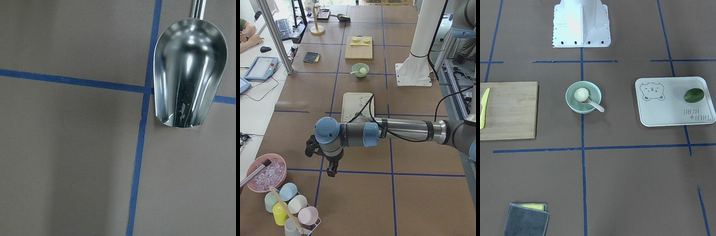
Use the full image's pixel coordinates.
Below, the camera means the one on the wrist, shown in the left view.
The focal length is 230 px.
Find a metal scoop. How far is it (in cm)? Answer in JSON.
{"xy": [189, 79], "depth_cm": 31.1}
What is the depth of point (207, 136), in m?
0.343
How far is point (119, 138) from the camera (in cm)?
34.0
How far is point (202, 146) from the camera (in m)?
0.343
